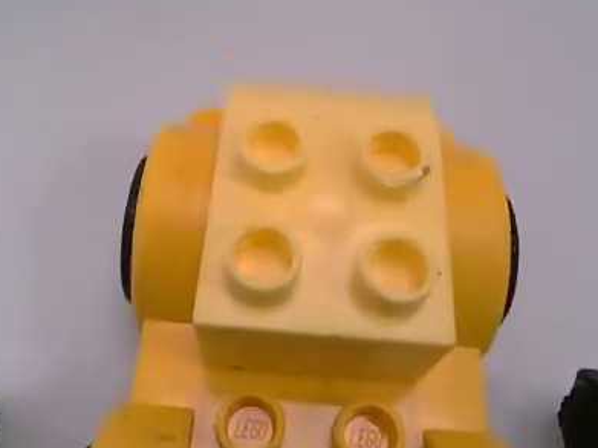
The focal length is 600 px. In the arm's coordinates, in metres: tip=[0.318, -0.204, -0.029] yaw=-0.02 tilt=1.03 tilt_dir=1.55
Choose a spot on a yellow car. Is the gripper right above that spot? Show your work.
Yellow car: pixel (476, 230)
Spot straight below the gripper: (274, 403)
Offset right in the image ≈ 0.031 m
Offset up in the image ≈ 0.020 m
Image right, in the arm's axes = (cos(yaw), sin(yaw)) = (cos(-0.02), sin(-0.02)) = (1.000, -0.020)
Image up, in the arm's axes = (-sin(yaw), cos(yaw)) = (0.020, 1.000)
Move = offset right × image right + offset up × image up = 0.031 × (1.000, -0.020) + 0.020 × (0.020, 1.000) = (0.031, 0.019) m
Target = tip + move = (0.318, -0.204) + (0.031, 0.019) = (0.349, -0.185) m
Length of the move = √(0.031² + 0.019²) = 0.036 m
Lined up (within 0.02 m)? 0.036 ≥ 0.02, so no
